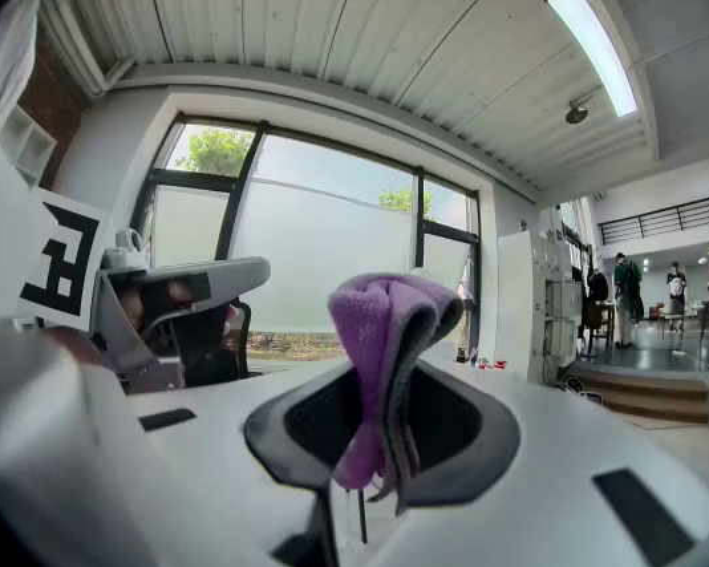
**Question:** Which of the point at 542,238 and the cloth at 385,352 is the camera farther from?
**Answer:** The point at 542,238.

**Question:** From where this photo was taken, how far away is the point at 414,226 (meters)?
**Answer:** 1.892 m.

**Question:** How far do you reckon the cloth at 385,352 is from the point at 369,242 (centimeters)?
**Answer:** 178.7 cm.

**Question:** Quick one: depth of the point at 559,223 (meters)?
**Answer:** 2.482 m.

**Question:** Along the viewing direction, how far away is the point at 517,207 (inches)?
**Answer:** 80.1 in.

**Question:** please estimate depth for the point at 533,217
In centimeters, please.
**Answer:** 216.2 cm.

